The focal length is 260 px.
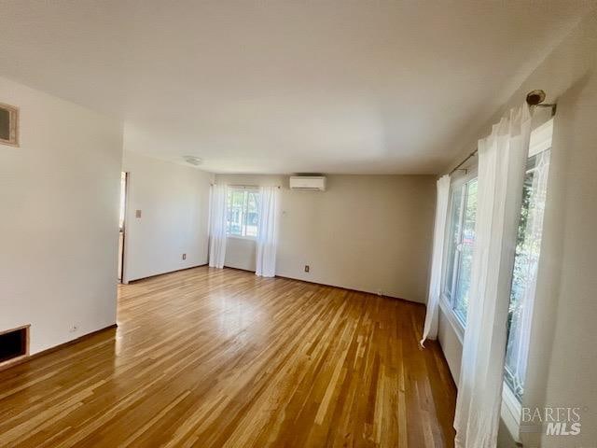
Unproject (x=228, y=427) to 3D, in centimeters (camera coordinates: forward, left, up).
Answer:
(166, 45, -131)

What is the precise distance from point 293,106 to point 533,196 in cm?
163

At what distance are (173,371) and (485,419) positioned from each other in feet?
7.26

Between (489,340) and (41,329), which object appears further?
(41,329)

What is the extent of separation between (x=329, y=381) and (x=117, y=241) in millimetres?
2583

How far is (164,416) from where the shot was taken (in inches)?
66.9

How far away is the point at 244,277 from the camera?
5438 mm

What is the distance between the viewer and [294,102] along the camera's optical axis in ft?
6.22

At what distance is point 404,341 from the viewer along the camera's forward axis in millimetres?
3070

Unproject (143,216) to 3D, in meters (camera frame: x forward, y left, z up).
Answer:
(4.58, 2.77, 0.14)

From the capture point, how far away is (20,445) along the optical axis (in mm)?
1426

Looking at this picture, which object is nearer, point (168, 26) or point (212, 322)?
point (168, 26)

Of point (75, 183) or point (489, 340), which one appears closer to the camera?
point (489, 340)

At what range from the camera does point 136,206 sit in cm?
444

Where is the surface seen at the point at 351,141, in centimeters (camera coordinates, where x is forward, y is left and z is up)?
(280, -57, 90)

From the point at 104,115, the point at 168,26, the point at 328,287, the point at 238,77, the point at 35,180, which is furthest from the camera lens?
the point at 328,287

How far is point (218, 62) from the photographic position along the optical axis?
4.74 feet

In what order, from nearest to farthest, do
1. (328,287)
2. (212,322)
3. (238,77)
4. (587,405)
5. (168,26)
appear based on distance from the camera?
(587,405) < (168,26) < (238,77) < (212,322) < (328,287)

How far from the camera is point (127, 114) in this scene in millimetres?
2441

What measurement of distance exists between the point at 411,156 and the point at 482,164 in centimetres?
165

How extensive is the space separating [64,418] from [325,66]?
8.75 ft

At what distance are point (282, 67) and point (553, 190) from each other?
145 centimetres

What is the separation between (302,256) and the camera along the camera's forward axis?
5.46 metres
